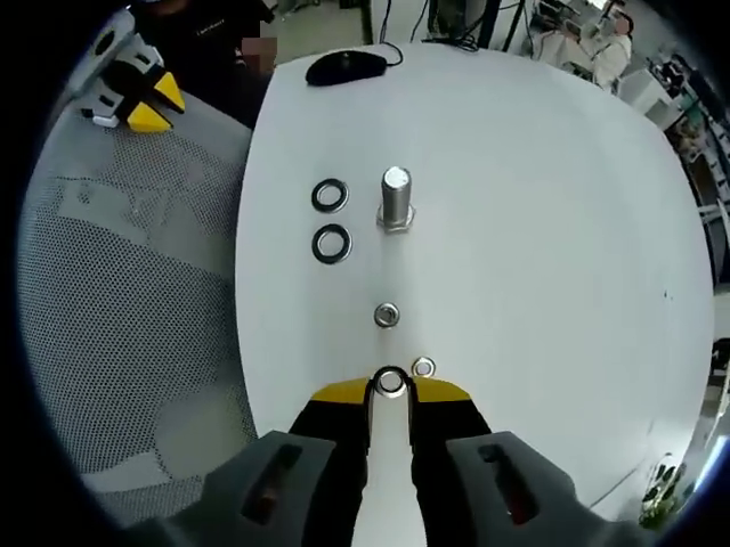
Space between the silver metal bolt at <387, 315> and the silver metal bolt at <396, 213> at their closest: 0.06 m
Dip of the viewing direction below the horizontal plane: 78°
